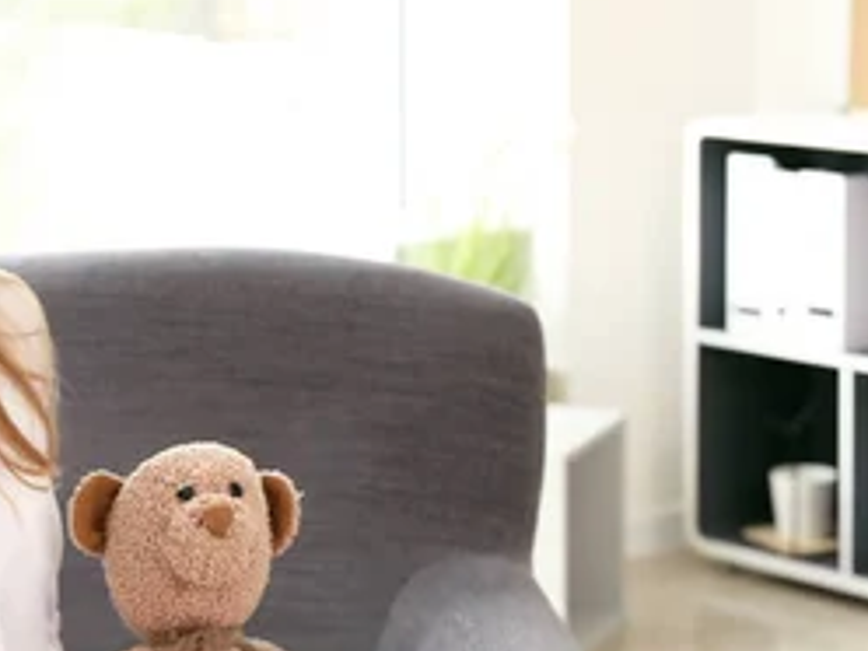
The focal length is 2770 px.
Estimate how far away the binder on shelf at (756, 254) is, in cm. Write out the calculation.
Endpoints: (754, 152), (750, 335)
Physical size ≈ 30.7 cm
Size in the image = √((754 − 750)² + (335 − 152)²) = 183 px
Depth = focal length × physical size / size in the image = 2770 × 30.7 / 183 = 464.7 cm
